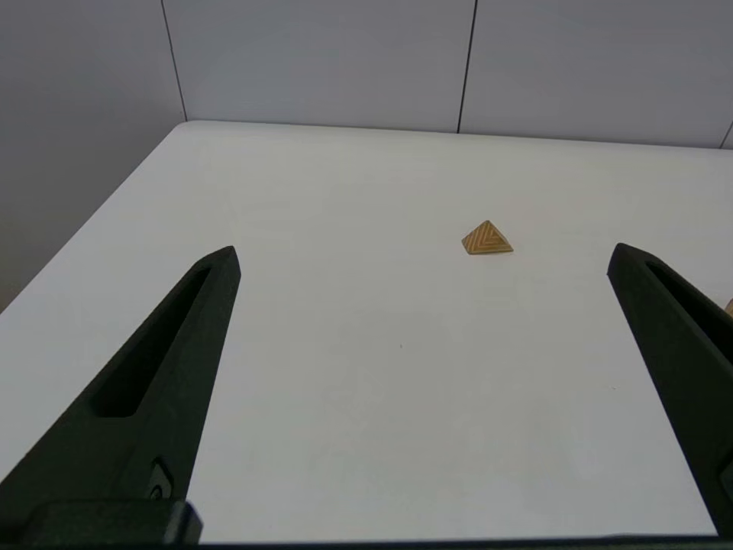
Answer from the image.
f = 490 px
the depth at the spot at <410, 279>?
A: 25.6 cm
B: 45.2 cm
B
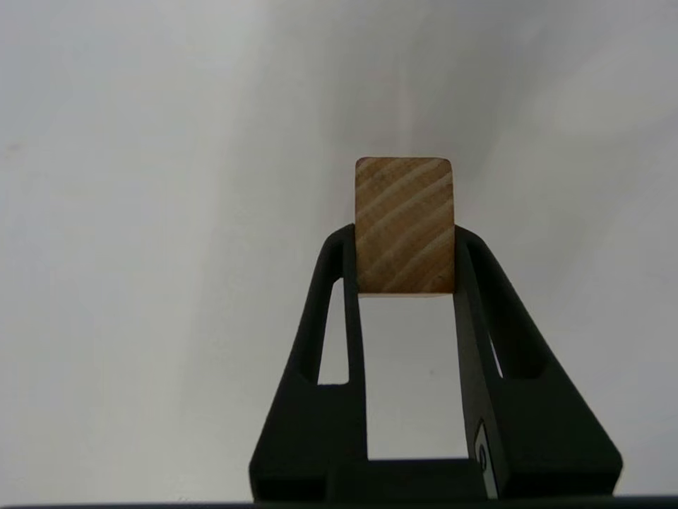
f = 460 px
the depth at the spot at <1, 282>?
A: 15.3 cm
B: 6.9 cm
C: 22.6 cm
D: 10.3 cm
C
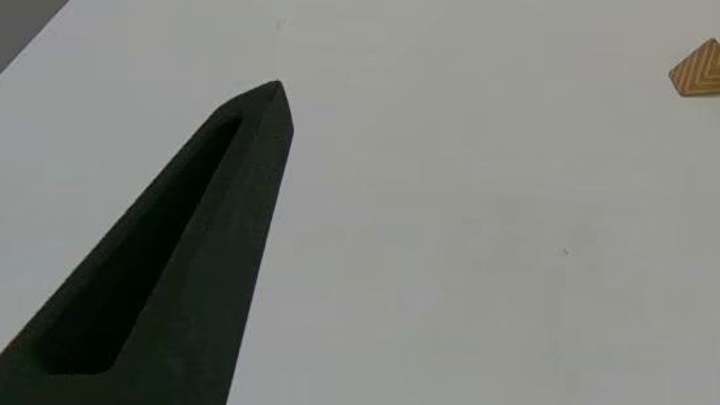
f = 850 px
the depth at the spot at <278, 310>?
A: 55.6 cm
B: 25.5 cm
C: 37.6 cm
C
